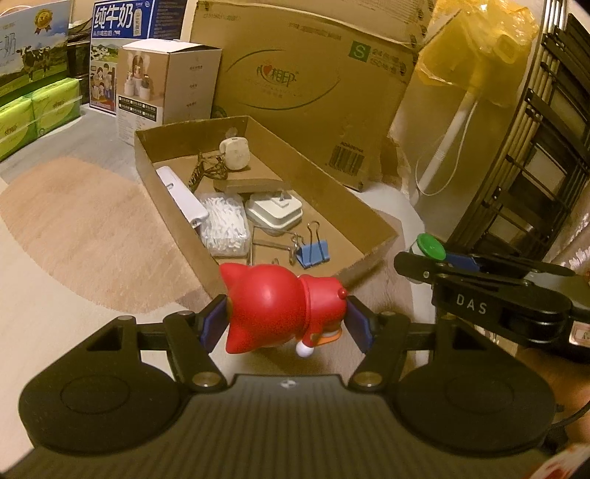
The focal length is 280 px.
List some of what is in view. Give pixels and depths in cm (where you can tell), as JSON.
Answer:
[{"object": "white oblong case", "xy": [181, 197]}, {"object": "white square charger", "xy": [274, 214], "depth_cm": 34.3}, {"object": "shallow cardboard tray", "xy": [258, 127], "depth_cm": 45.5}, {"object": "red figurine", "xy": [277, 308], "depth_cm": 12.0}, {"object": "blue binder clip", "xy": [313, 251], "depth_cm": 33.1}, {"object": "dark wiry ornament", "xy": [207, 170], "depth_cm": 41.6}]

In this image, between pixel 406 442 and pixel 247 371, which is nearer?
pixel 406 442

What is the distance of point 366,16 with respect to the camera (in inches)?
12.01

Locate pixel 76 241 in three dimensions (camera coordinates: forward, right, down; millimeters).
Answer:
(259, -255, 10)

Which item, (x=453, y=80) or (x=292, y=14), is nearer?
(x=292, y=14)

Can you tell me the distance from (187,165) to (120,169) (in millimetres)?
113

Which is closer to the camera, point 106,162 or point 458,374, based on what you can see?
point 458,374

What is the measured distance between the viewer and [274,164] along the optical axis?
0.455m

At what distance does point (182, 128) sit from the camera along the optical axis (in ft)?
1.288

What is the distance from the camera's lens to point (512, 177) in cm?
70.9

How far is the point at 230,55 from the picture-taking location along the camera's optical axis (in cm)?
40.5

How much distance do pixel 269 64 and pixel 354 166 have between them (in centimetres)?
23.3

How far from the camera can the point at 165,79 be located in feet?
1.070

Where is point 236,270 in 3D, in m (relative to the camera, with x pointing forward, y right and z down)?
(0.147, -0.028, 0.020)

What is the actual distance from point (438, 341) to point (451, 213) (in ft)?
3.870

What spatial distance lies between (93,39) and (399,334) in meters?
0.745

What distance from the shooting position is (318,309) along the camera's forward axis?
0.407 feet

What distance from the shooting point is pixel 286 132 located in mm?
466
